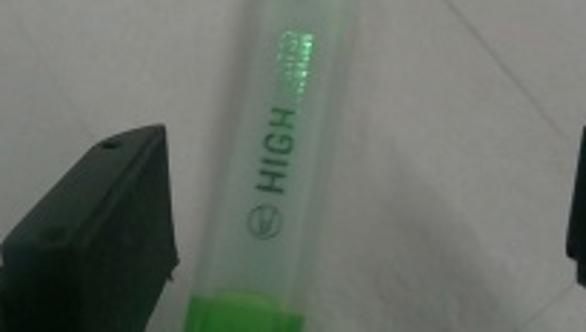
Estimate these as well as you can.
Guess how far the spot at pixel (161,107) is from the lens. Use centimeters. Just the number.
15.1
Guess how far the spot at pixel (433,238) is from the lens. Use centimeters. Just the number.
14.2
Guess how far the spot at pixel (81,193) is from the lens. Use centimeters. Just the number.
7.8
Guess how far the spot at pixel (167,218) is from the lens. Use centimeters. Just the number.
10.0
